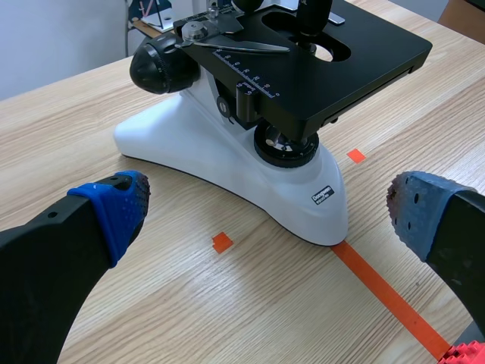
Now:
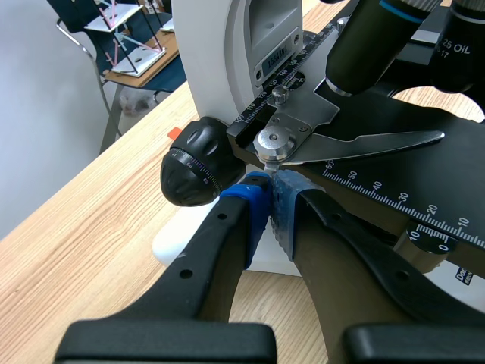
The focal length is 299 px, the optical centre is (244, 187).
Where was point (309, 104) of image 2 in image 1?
[228, 22]
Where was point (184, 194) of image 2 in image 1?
[142, 74]
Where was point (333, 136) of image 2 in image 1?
[231, 38]
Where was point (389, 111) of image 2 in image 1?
[268, 36]
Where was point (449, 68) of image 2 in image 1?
[304, 18]
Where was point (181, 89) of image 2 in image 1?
hidden
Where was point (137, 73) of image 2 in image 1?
[162, 29]
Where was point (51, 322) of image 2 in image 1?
[18, 166]
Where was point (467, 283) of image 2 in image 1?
[317, 203]
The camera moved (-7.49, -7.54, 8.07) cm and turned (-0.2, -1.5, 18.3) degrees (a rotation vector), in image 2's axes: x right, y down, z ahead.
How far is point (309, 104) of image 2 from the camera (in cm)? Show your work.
In image 1: (228, 22)
Lens distortion: small
Without the rotation = (228, 22) rotated by (0.2, 1.5, -18.3) degrees = (185, 33)
Parallax in x = 185 - 309 = -124 px
Pixels from centre = 185 - 244 = -59 px
Depth = (focal length * move right - pixels from centre * move ahead) / parallax = (299 * (-7.49) - (-59) * 8.07) / (-124) = (-2239.51 - (-476.13)) / (-124) = -1763.38 / (-124) = 14.2 cm
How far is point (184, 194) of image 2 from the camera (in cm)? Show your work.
In image 1: (142, 74)
Lens distortion: small
Without the rotation = (142, 74) rotated by (0.2, 1.5, -18.3) degrees = (120, 110)
Parallax in y = 110 - 194 = -84 px
Pixels from centre = 110 - 187 = -77 px
Depth = (focal length * move down - pixels from centre * move ahead) / parallax = (299 * (-7.54) - (-77) * 8.07) / (-84) = (-2254.46 - (-621.39)) / (-84) = -1633.07 / (-84) = 19.4 cm
